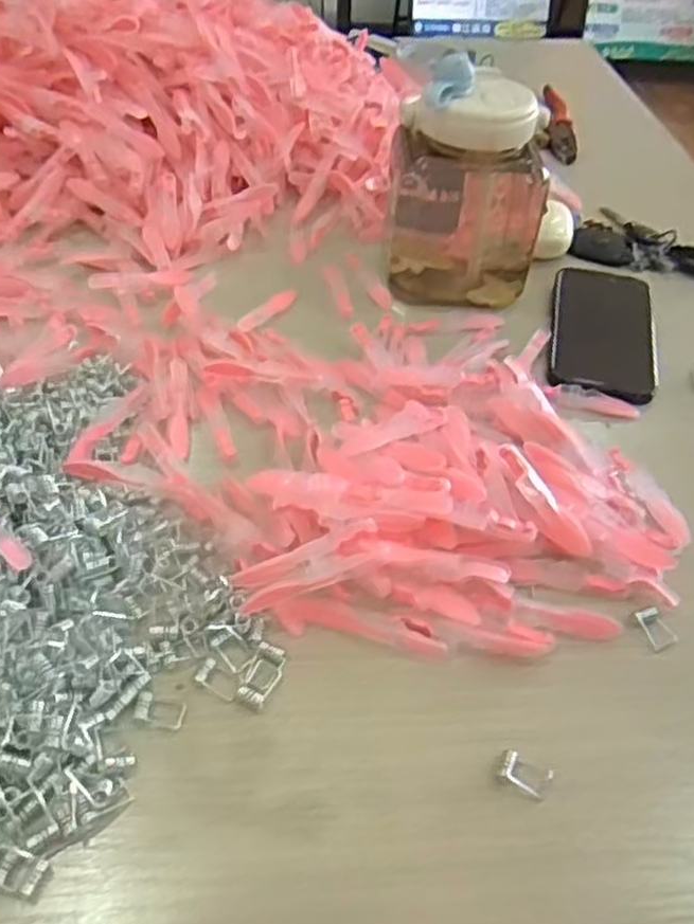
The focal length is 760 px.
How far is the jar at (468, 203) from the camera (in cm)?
56.7
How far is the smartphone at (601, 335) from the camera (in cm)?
57.4
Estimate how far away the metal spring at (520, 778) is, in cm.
33.6
